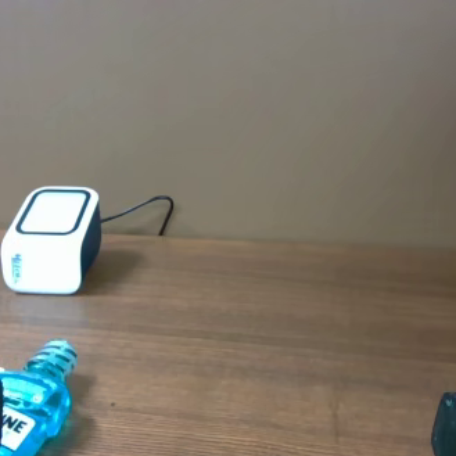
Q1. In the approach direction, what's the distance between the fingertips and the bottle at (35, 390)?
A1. 16.6 cm.

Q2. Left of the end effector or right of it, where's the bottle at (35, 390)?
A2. Left.

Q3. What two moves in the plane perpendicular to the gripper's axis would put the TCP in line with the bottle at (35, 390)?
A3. 12.6 cm to the left, 14.5 cm down.

